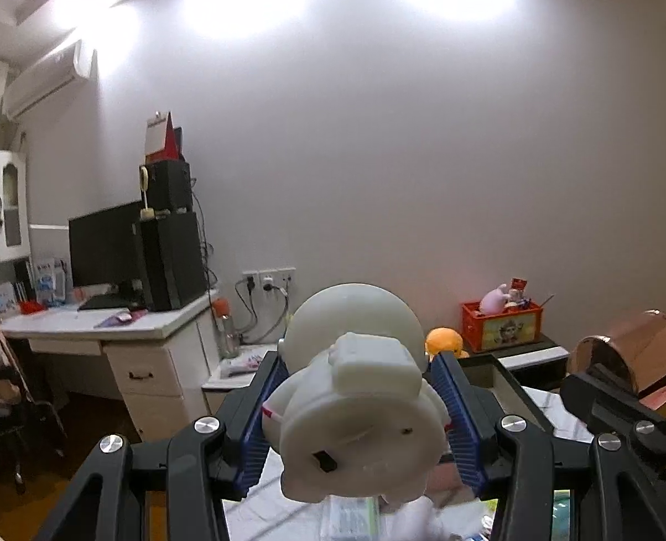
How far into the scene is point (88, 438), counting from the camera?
Roughly 137.4 centimetres.

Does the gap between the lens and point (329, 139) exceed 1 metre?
yes

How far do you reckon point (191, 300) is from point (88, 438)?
It comes to 115.8 centimetres.

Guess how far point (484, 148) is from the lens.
It's 135.1 centimetres away.

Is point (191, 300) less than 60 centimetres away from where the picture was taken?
no

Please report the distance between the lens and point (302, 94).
135.7 centimetres, roughly.

